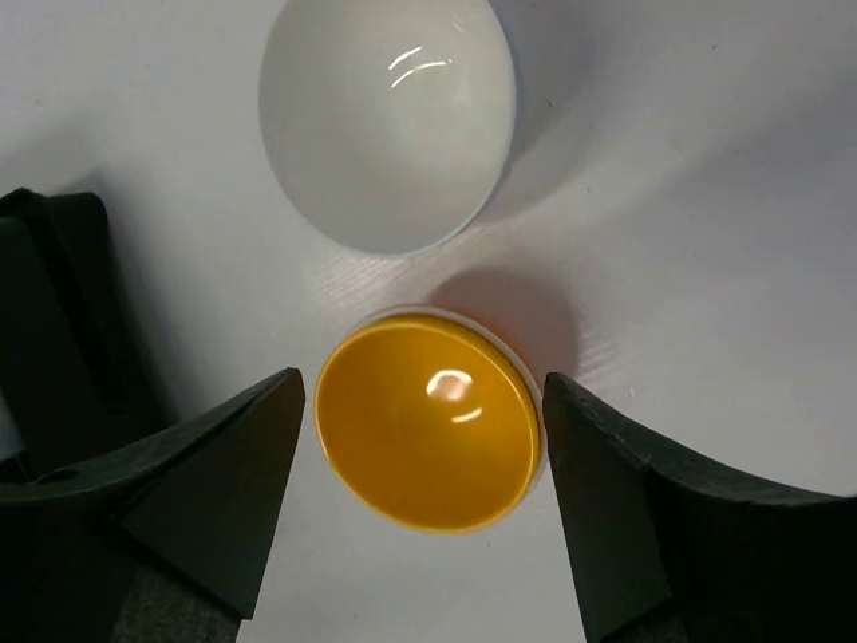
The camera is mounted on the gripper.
Input: How much further along its pointing direction must the tool tip go to reach the level of the orange bowl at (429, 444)?
Output: Approx. 51mm.
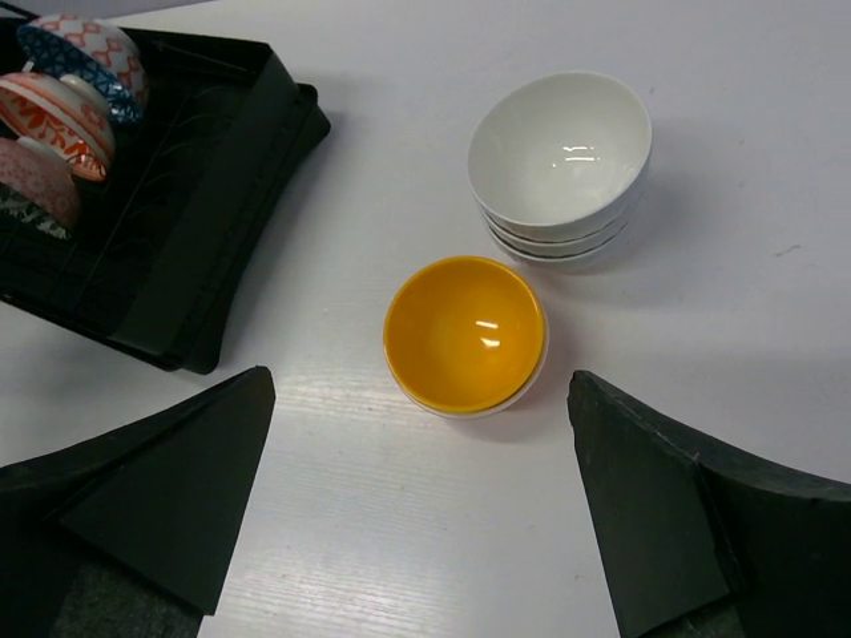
Input: How much further along its pointing direction must the tool tip go to reach the level of the yellow bowl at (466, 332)?
Output: Approx. 163mm.
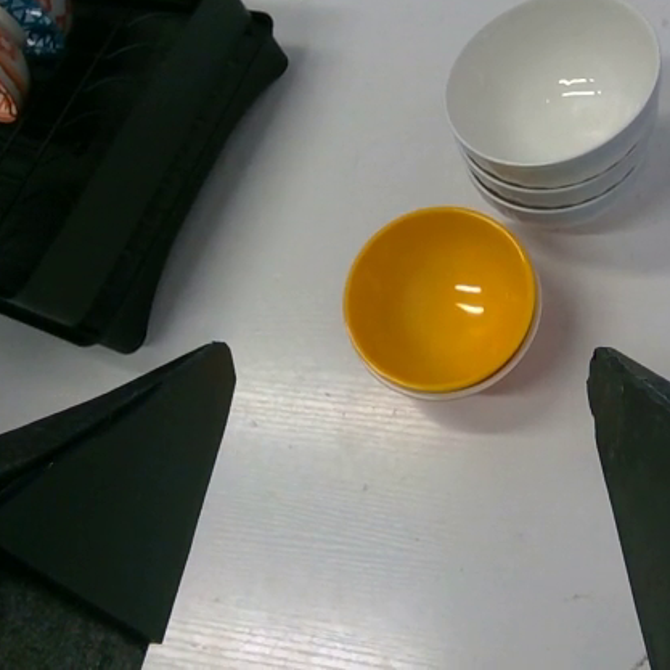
Input: How much further along its pointing direction must the tool tip go to reach the level of the yellow bowl at (441, 298)?
Output: Approx. 166mm.
